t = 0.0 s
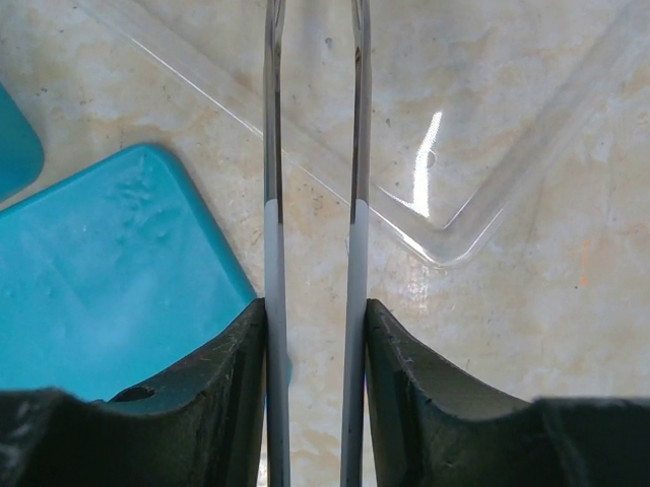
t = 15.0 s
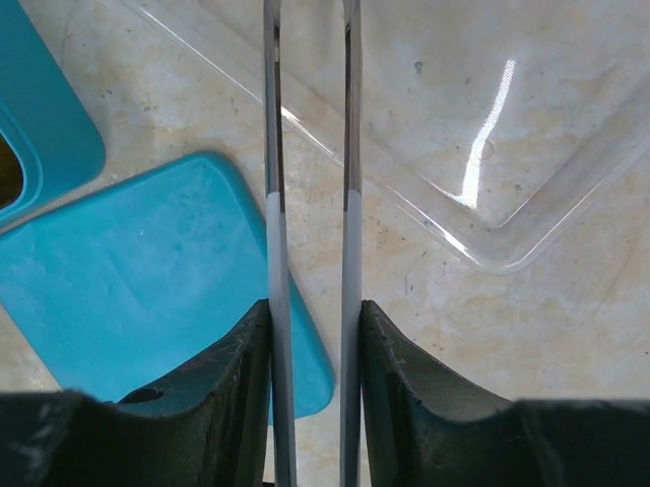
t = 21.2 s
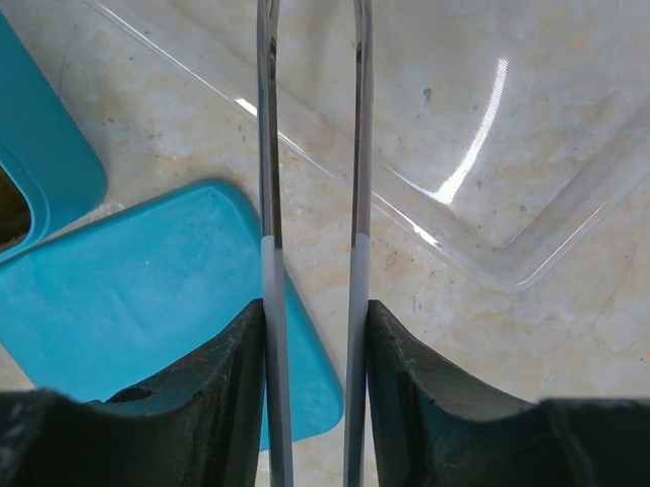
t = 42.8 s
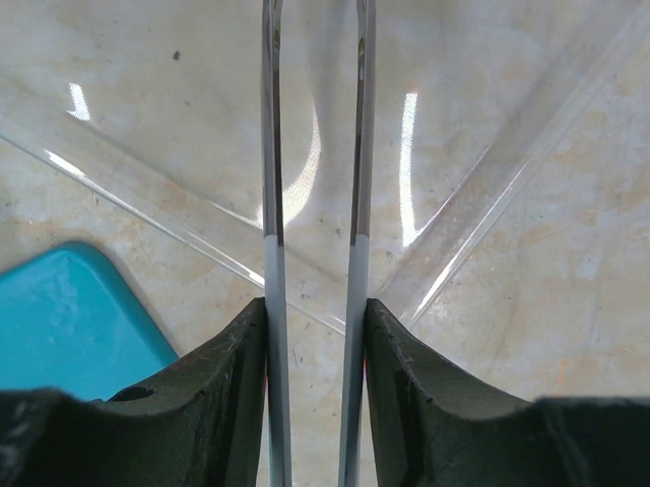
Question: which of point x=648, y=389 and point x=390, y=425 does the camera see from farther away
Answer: That's point x=648, y=389.

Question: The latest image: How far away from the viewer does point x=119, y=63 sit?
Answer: It's 21.1 centimetres away.

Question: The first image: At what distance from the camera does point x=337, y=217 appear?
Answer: About 27.3 centimetres.

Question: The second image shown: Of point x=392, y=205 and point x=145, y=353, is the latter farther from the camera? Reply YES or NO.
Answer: YES

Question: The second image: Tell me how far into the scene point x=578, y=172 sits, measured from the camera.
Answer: Roughly 23.0 centimetres.

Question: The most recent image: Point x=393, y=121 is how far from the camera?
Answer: That's 21.3 centimetres.

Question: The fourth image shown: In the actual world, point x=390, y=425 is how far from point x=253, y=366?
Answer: My estimate is 3.5 centimetres.

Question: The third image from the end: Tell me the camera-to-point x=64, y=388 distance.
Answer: The camera is 31.2 centimetres from point x=64, y=388.

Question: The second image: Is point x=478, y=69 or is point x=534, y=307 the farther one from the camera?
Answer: Point x=534, y=307 lies farther out.

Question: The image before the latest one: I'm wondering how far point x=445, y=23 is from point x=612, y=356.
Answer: I get 23.0 centimetres.

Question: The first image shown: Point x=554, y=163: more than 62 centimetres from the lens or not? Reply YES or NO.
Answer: NO

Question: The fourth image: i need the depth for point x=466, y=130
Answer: The depth is 21.3 centimetres.

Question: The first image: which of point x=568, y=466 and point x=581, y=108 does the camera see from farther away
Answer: Point x=581, y=108.

